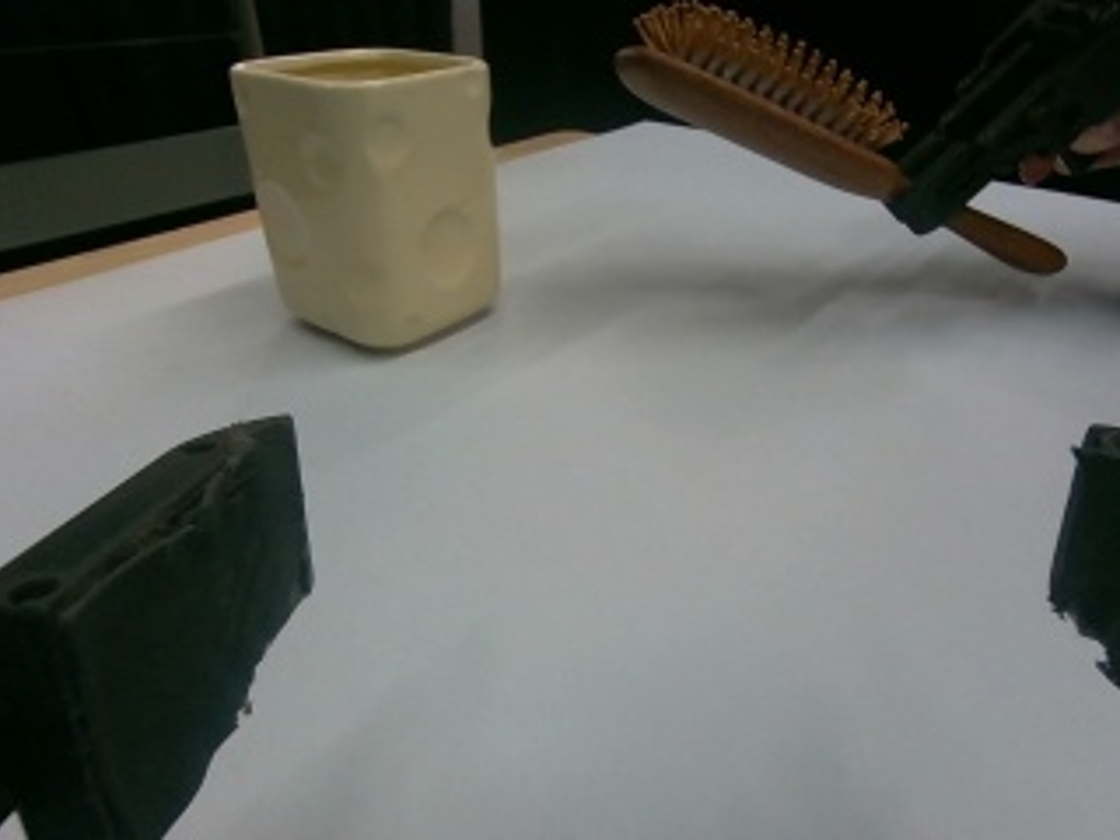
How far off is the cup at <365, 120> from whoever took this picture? 273 millimeters
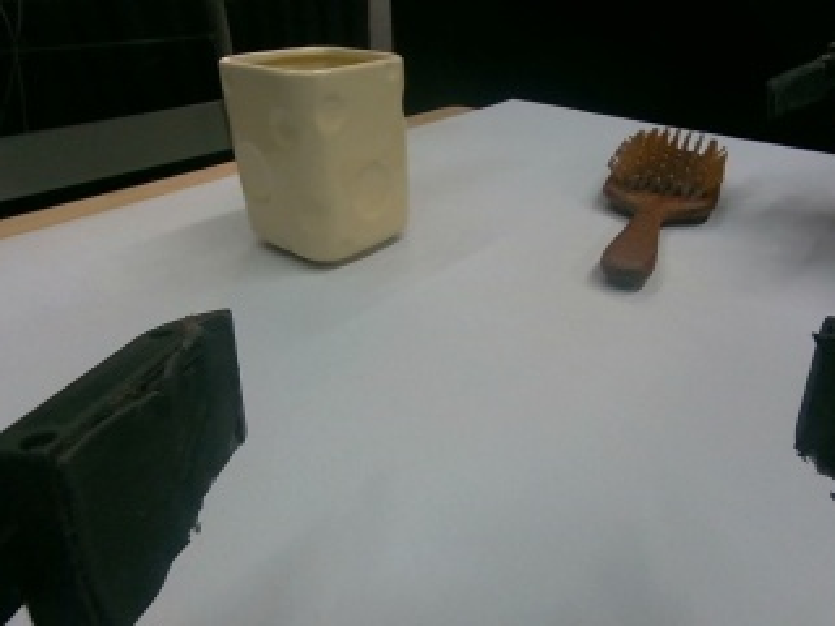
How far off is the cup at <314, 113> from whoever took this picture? 287 millimeters
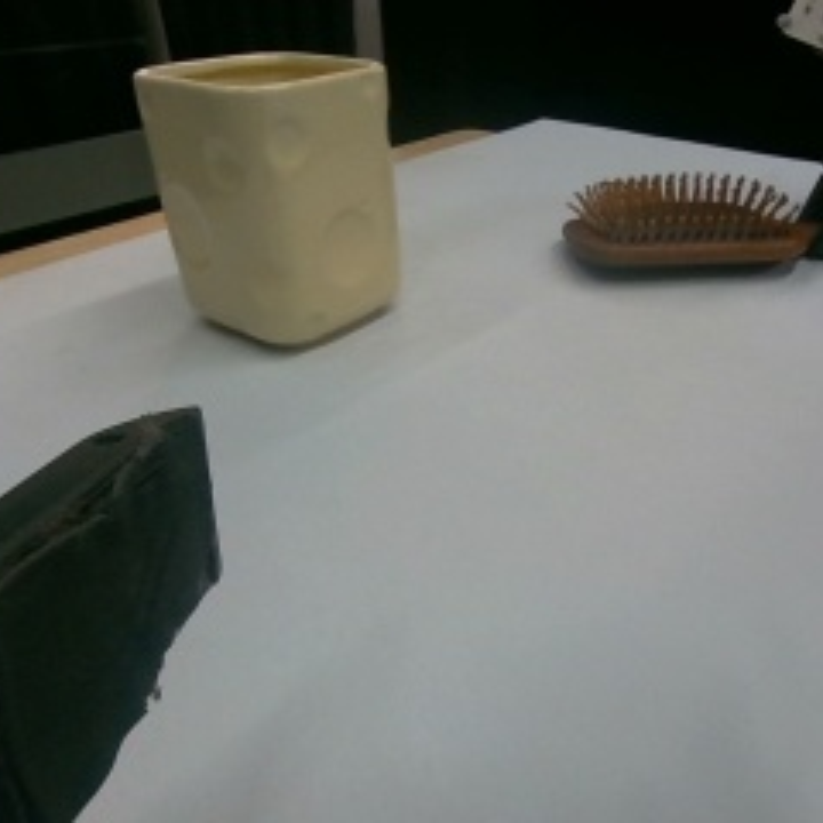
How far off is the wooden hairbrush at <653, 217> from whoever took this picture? 417 millimeters
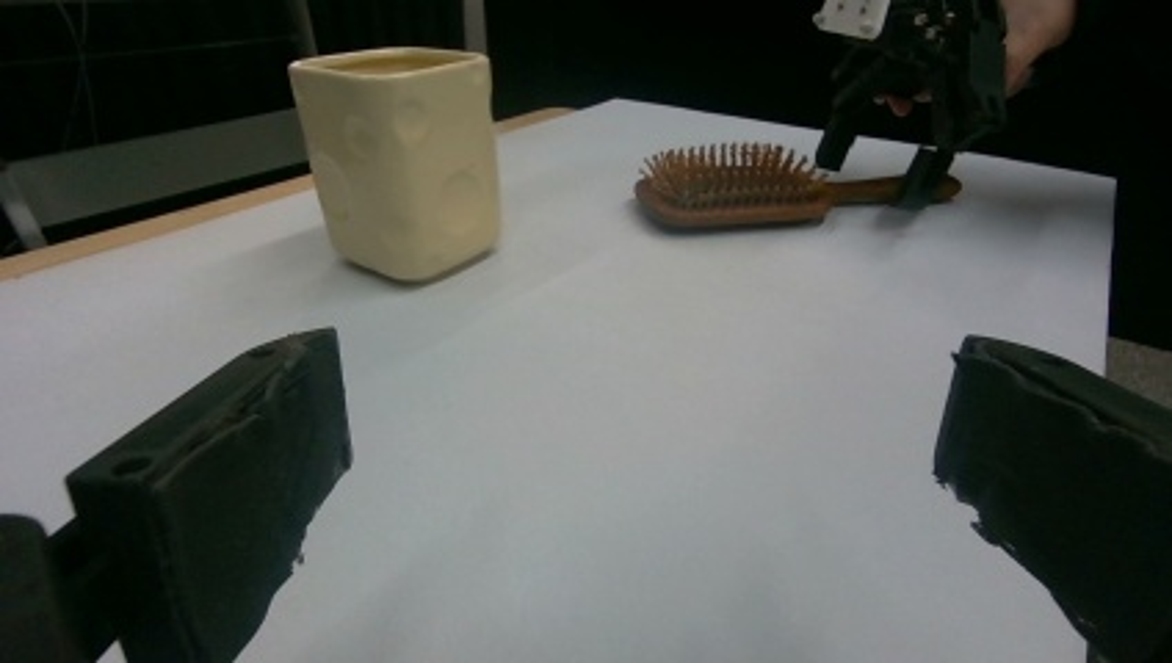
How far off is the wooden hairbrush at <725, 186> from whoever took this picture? 403 millimeters
